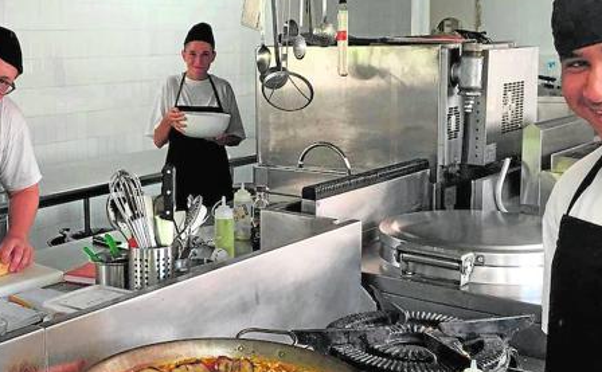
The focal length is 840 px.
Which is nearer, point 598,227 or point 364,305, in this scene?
point 598,227

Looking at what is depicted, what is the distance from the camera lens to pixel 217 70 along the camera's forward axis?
638cm

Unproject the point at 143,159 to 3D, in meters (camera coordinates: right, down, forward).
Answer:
(-1.09, -0.18, 5.71)

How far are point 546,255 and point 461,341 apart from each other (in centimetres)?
47

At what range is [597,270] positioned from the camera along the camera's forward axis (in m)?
1.48

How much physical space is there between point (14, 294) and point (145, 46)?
356cm

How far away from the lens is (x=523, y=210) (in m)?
3.59

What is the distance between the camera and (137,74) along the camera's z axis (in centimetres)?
576

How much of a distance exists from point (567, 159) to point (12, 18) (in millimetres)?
3278

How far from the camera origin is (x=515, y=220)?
2992mm

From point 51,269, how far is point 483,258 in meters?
1.41

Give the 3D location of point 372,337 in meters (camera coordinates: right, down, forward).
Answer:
(0.18, 0.37, 2.05)

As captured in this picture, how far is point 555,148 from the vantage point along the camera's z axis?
12.4 feet

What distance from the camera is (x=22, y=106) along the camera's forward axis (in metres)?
5.01

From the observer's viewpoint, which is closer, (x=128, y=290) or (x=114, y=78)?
(x=128, y=290)

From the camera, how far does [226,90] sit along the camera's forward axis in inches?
196

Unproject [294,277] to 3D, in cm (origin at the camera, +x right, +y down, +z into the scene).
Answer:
(-2, 26, 233)

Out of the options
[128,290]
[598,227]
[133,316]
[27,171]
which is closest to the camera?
[598,227]

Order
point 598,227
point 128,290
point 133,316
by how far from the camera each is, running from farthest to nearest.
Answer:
point 128,290 → point 133,316 → point 598,227

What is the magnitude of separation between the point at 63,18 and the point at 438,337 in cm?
396

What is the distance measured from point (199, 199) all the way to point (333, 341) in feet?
2.48

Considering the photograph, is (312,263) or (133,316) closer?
(133,316)

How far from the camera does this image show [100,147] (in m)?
5.56
